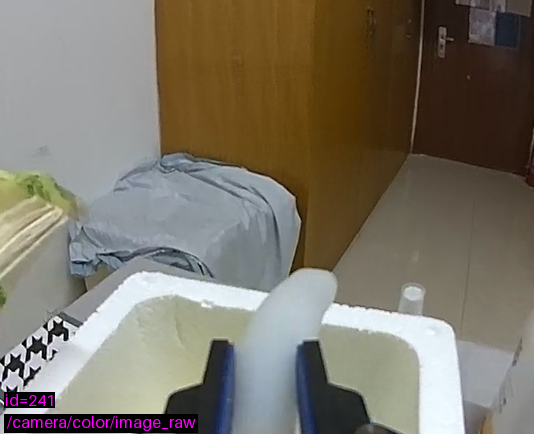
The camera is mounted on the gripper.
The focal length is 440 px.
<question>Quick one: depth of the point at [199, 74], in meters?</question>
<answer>1.40 m.</answer>
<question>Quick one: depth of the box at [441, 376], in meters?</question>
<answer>Approximately 0.17 m.</answer>
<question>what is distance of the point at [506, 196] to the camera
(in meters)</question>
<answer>The camera is 2.81 m from the point at [506, 196].</answer>
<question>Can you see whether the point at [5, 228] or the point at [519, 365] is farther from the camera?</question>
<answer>It would be the point at [519, 365].</answer>
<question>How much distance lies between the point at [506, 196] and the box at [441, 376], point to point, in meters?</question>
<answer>It comes to 3.12 m.</answer>
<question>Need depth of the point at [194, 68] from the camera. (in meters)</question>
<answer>Its depth is about 1.40 m.</answer>
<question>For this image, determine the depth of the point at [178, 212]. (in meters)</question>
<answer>Looks like 1.25 m.</answer>
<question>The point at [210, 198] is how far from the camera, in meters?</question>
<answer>Somewhere near 1.31 m.</answer>
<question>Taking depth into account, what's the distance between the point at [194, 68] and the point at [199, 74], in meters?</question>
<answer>Close to 0.03 m.</answer>
